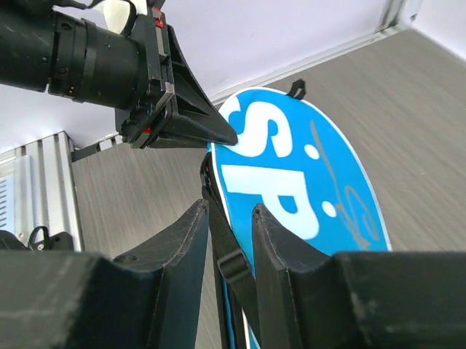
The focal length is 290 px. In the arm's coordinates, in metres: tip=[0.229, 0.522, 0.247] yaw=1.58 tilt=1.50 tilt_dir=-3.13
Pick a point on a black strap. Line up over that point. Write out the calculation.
Black strap: pixel (234, 265)
Spot straight below the gripper: (242, 257)
Offset right in the picture ≈ -0.006 m
Offset up in the picture ≈ -0.005 m
Picture right, in the arm's axes = (cos(yaw), sin(yaw)) = (cos(1.58), sin(1.58)) = (-0.009, 1.000)
Picture up, in the arm's axes = (-sin(yaw), cos(yaw)) = (-1.000, -0.009)
Move = offset right · picture right + offset up · picture up = -0.006 · (-0.009, 1.000) + (-0.005) · (-1.000, -0.009) = (0.005, -0.006) m
Goal = tip + move = (0.229, 0.522) + (0.005, -0.006) = (0.234, 0.516) m
Length of the move = √(0.005² + (-0.006)²) = 0.008 m
Lined up already (within 0.02 m)? 0.008 < 0.02, so yes
